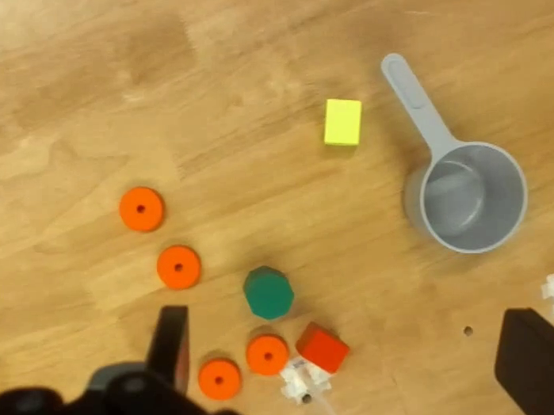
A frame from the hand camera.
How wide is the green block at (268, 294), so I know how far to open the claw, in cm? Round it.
Around 4cm across.
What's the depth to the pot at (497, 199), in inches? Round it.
Roughly 19in from the viewpoint.
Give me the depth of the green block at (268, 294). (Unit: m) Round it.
The green block at (268, 294) sits about 0.47m away.
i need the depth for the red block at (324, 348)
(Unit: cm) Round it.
Around 49cm.
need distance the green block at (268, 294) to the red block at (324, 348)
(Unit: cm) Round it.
approx 7cm
